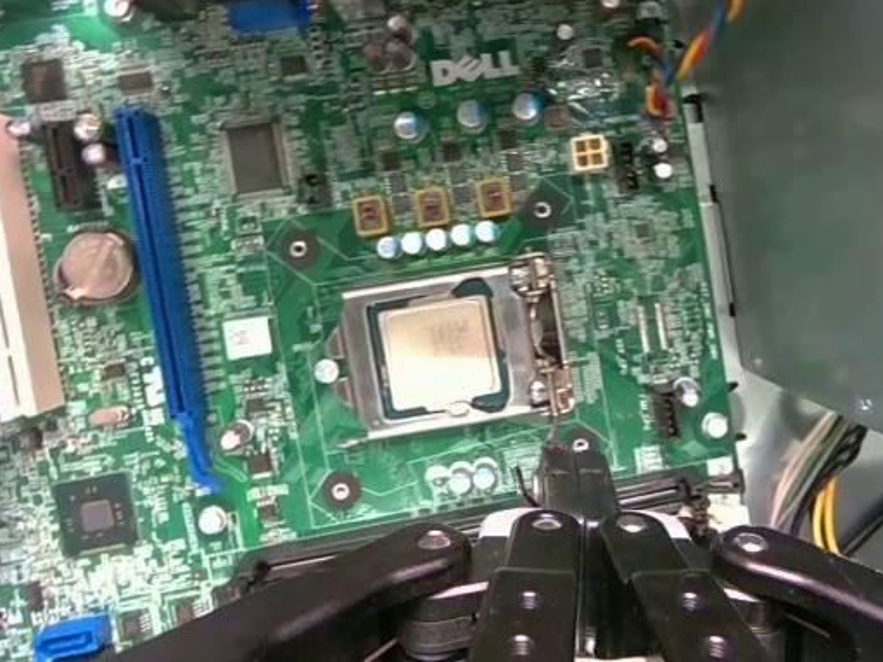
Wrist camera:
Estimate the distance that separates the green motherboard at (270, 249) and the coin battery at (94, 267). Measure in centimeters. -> 4.9 cm
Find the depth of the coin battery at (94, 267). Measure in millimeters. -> 197 mm
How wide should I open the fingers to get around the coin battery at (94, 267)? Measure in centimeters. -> 2.3 cm
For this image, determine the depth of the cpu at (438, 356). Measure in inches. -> 8.1 in
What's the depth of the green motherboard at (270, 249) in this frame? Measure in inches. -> 8.1 in
